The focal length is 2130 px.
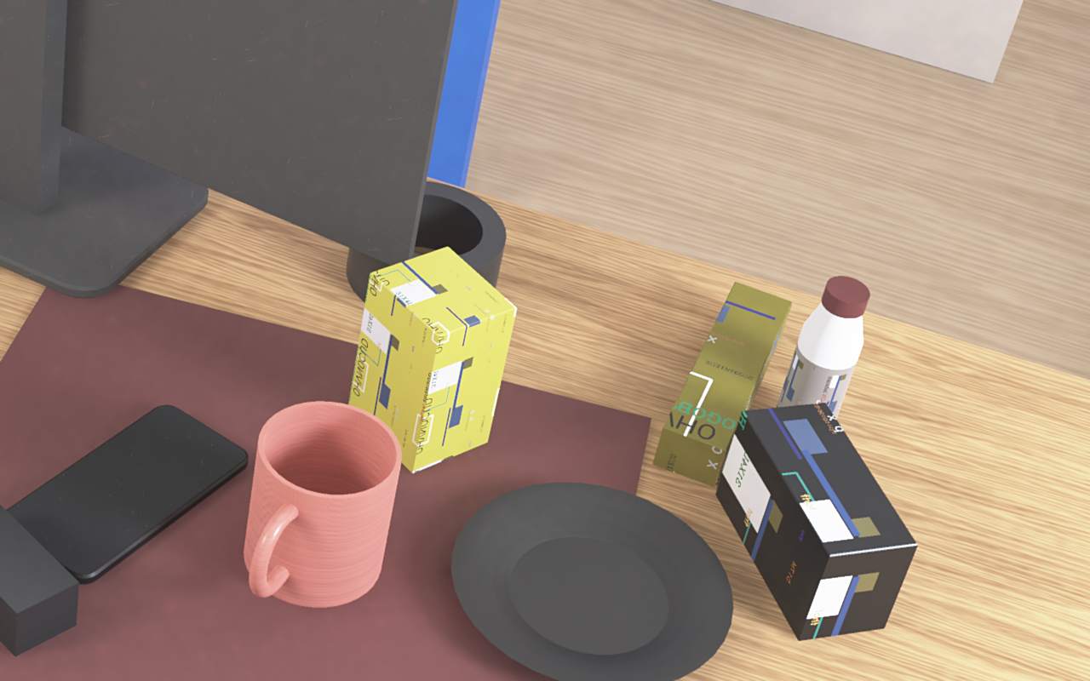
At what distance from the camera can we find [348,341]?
1482mm

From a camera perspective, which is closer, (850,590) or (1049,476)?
(850,590)

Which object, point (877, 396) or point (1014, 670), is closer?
point (1014, 670)

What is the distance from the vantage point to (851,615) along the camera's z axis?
133.4 centimetres

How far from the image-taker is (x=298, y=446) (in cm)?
130.0

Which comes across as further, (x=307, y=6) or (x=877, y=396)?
(x=877, y=396)

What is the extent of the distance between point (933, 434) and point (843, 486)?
205 millimetres

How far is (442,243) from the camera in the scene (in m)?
1.579

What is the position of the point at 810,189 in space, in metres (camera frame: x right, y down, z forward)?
(0.401, -0.228, 3.216)

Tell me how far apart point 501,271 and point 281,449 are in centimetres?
33.5

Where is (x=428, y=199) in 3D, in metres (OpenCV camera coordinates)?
(-0.085, -0.103, 1.557)

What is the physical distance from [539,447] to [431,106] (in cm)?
24.3

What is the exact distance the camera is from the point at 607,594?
1326 millimetres

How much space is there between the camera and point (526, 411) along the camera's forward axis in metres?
1.455

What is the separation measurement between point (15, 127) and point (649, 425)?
1.589ft

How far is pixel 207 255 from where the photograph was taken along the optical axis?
5.016 feet

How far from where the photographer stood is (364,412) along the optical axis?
128.6 cm
